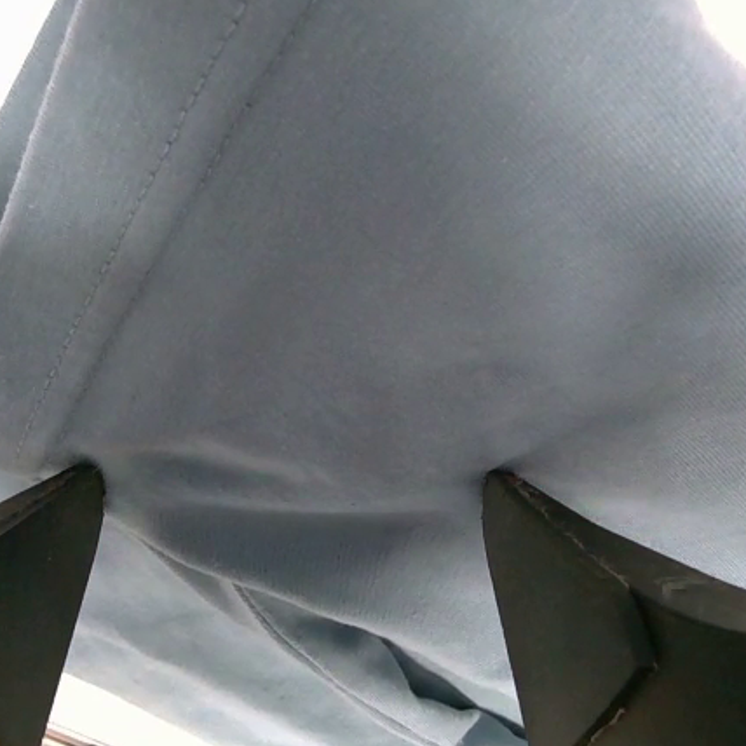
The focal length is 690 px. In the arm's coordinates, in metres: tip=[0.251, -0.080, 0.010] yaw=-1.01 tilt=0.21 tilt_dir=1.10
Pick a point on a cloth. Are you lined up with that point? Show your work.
Cloth: at (379, 244)
Spot straight below the gripper: (288, 484)
Offset right in the picture ≈ 0.017 m
Offset up in the picture ≈ 0.060 m
Picture right, in the arm's axes = (cos(yaw), sin(yaw)) = (cos(-1.01), sin(-1.01)) = (0.532, -0.847)
Picture up, in the arm's axes = (-sin(yaw), cos(yaw)) = (0.847, 0.532)
Move = offset right · picture right + offset up · picture up = 0.017 · (0.532, -0.847) + 0.060 · (0.847, 0.532) = (0.060, 0.018) m
Target = tip + move = (0.251, -0.080) + (0.060, 0.018) = (0.311, -0.062) m
Length of the move = √(0.060² + 0.018²) = 0.063 m
Lined up (within 0.02 m)? 0.063 ≥ 0.02, so no
